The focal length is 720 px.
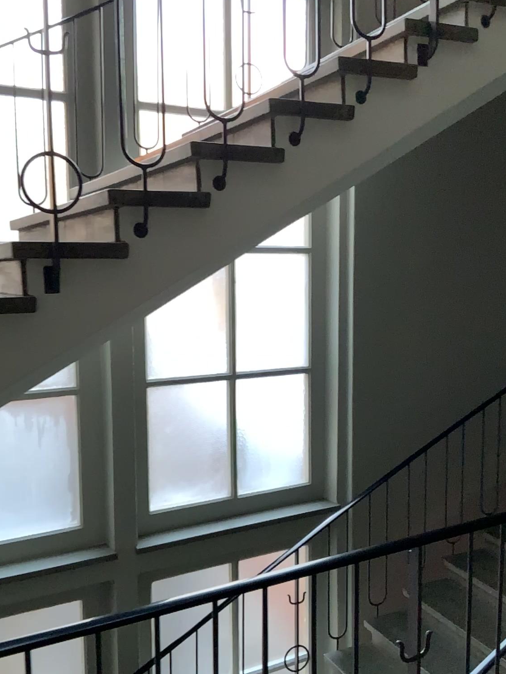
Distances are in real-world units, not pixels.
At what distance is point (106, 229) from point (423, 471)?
133 inches

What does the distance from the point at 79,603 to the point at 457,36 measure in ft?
11.8

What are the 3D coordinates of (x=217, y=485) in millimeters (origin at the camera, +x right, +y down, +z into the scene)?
(-241, 1006, 4878)

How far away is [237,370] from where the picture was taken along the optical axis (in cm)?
485

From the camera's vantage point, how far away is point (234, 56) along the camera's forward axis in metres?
4.65

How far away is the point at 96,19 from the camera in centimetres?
403

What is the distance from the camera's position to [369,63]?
9.10ft

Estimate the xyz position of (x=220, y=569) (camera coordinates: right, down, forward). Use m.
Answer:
(-0.21, 1.54, 4.76)

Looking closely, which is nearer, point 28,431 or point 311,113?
point 311,113

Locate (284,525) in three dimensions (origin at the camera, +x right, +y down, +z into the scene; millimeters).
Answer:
(218, 1288, 4899)

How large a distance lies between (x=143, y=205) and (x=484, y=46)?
1.61 m

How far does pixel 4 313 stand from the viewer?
7.05 ft

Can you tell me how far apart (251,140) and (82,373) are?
222 cm

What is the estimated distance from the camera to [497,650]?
7.51ft

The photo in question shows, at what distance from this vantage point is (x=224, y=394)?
15.8 ft

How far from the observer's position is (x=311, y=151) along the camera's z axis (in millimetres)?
2613

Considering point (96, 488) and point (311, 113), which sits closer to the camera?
point (311, 113)

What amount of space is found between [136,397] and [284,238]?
5.03 feet

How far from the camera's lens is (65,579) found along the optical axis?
4.21 meters

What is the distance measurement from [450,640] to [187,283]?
2.93 m

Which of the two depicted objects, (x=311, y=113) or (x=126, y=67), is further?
(x=126, y=67)
